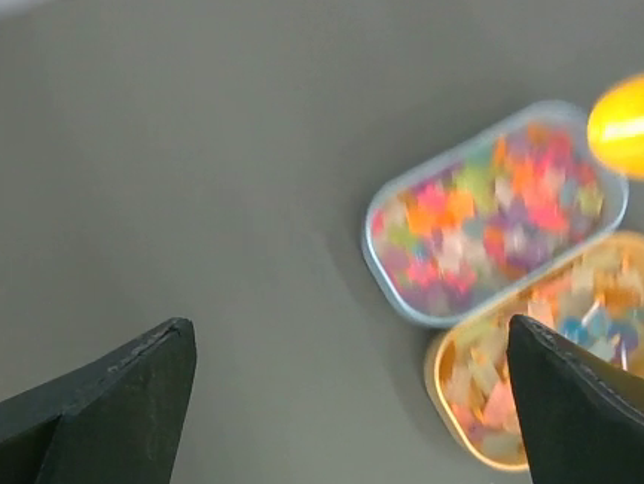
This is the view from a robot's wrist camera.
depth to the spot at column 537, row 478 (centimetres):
12.3
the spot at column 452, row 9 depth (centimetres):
46.8
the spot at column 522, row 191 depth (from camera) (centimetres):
42.1
